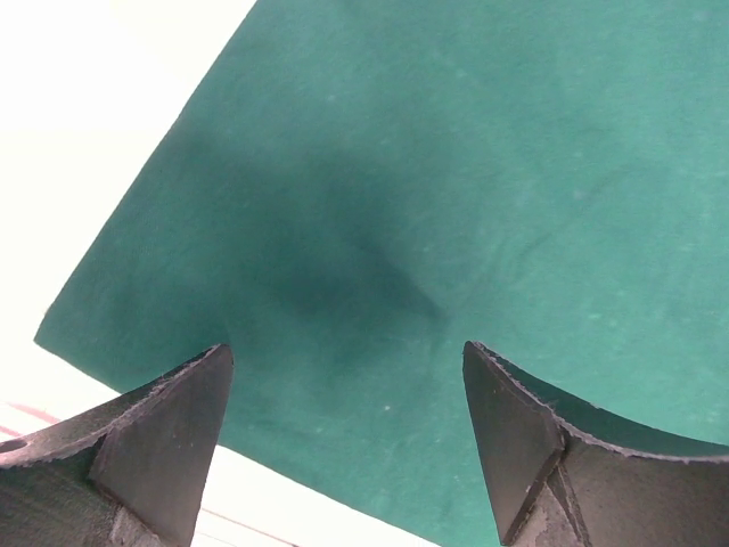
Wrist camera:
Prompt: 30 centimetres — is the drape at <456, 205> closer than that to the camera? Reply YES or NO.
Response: YES

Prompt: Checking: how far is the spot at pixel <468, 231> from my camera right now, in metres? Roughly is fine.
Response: Approximately 0.15 metres.

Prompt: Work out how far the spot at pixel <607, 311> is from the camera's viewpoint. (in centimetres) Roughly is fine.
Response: Around 17 centimetres.

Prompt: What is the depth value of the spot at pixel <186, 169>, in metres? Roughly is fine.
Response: Somewhere near 0.13 metres.

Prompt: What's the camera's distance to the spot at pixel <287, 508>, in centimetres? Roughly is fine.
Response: Looks like 19 centimetres.

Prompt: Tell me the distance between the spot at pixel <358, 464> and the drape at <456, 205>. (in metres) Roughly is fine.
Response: Close to 0.12 metres.

